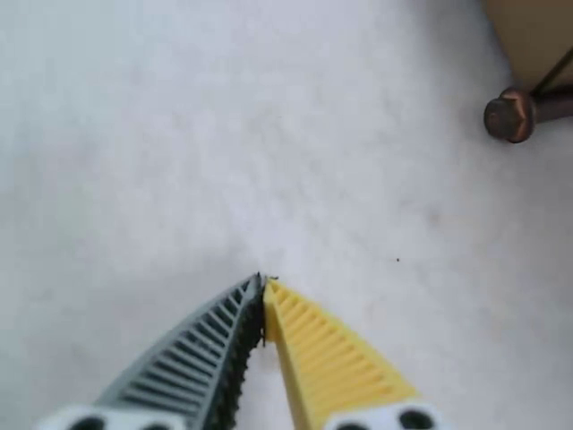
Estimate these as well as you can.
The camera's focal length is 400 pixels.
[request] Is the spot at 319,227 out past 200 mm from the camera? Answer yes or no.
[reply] no
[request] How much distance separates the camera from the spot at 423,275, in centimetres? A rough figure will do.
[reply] about 15 cm
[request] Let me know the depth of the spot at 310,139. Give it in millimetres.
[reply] about 162 mm
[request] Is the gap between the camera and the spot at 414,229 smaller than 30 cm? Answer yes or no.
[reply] yes
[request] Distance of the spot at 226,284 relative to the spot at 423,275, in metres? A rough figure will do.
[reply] about 0.07 m
